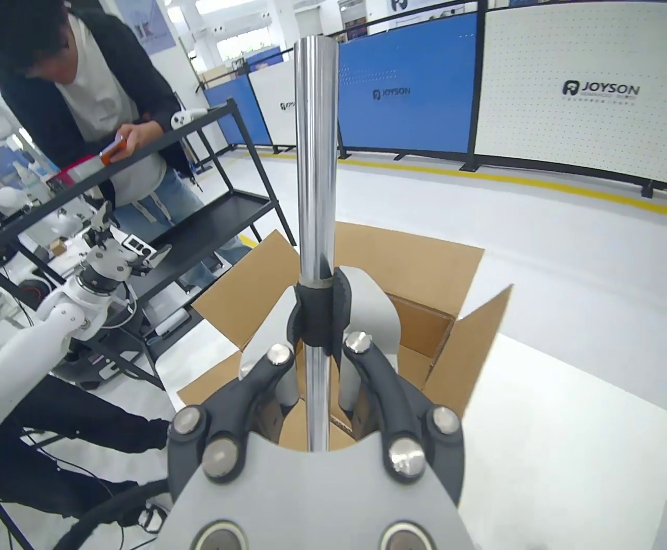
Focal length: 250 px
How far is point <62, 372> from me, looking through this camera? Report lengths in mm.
~1476 mm.
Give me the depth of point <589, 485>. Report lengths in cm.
~32.8 cm.
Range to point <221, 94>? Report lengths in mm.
~3465 mm.
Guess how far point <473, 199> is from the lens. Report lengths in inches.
~73.7 in.
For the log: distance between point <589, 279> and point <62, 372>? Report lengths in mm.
~3035 mm.
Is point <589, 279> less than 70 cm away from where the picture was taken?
Nope.
